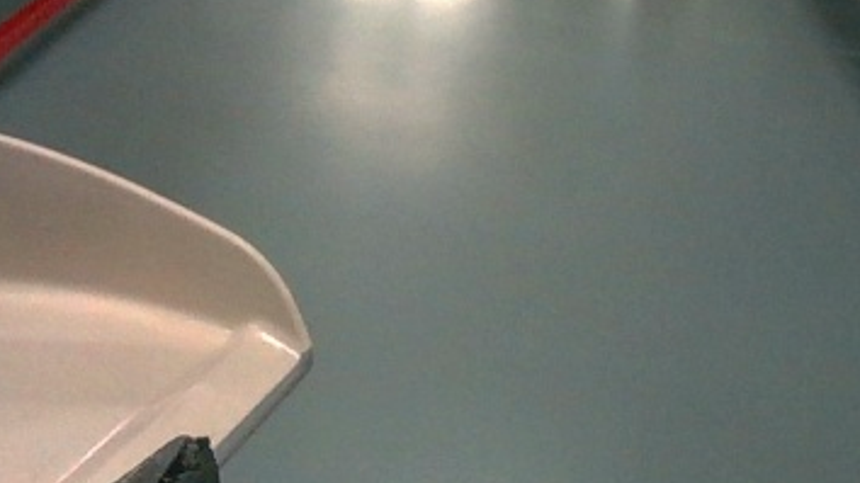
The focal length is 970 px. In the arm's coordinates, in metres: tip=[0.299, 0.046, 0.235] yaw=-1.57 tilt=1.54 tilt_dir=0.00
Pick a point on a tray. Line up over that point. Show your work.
Tray: pixel (8, 350)
Going straight down, the gripper lands: below the picture
Error right in the picture ≈ -0.151 m
Error up in the picture ≈ 0.141 m
Picture right, in the arm's axes = (cos(yaw), sin(yaw)) = (cos(-1.57), sin(-1.57)) = (0.001, -1.000)
Picture up, in the arm's axes = (-sin(yaw), cos(yaw)) = (1.000, 0.001)
Move = error right × picture right + error up × picture up = -0.151 × (0.001, -1.000) + 0.141 × (1.000, 0.001) = (0.141, 0.151) m
Goal = tip + move = (0.299, 0.046) + (0.141, 0.151) = (0.440, 0.197) m
Distance to move = √(0.141² + 0.151²) = 0.207 m
Lined up to begin with (within 0.02 m)? 0.207 ≥ 0.02, so no
